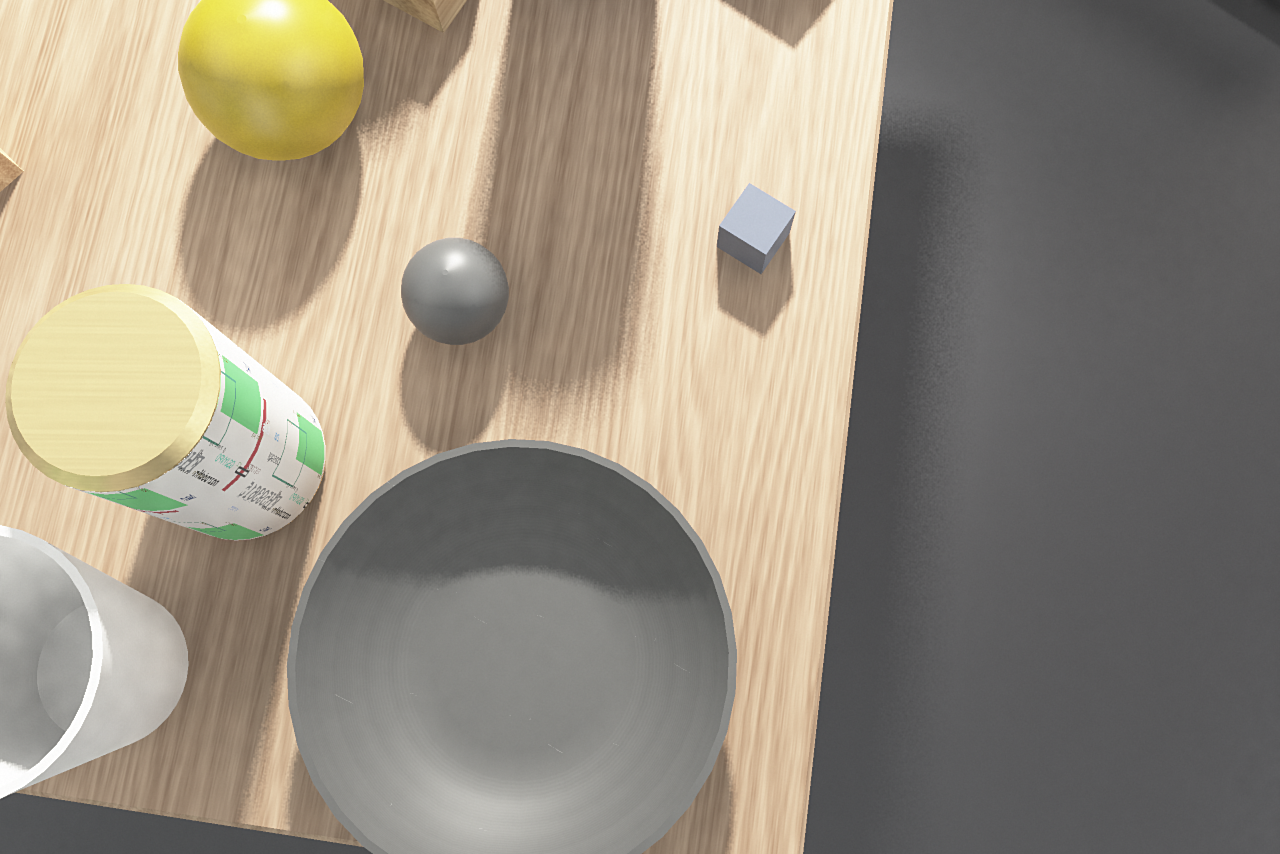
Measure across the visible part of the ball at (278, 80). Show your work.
Physical size ≈ 6.9 cm
Edge pixels: (181, 80), (363, 80)
Apparent size = 363 - 181 = 182 px
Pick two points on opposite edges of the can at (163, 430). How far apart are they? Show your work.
Physical size ≈ 6.5 cm
Edge pixels: (136, 509), (202, 318)
Apparent size = sqrt((202 - 136)^2 + (509 - 318)^2) = 202 px
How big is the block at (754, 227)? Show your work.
Physical size ≈ 2.9 cm
Edge pixels: (735, 258), (773, 198)
Apparent size = sqrt((773 - 735)^2 + (258 - 198)^2) = 71 px
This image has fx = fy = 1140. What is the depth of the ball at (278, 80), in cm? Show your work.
Distance = focal length * physical size / apparent size = 1140 * 6.9 / 182 = 43.2 cm
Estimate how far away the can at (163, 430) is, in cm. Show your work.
Distance = focal length * physical size / apparent size = 1140 * 6.5 / 202 = 36.7 cm
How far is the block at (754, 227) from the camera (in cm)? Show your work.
Distance = focal length * physical size / apparent size = 1140 * 2.9 / 71 = 46.6 cm
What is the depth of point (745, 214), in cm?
46.0
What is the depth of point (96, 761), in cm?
43.8
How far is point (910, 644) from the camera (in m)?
1.318
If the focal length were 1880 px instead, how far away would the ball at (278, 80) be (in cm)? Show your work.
Distance = focal length * physical size / apparent size = 1880 * 6.9 / 182 = 71.3 cm
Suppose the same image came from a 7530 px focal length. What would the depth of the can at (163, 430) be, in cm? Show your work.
Distance = focal length * physical size / apparent size = 7530 * 6.5 / 202 = 242.3 cm
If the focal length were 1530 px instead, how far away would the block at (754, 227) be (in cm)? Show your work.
Distance = focal length * physical size / apparent size = 1530 * 2.9 / 71 = 62.5 cm
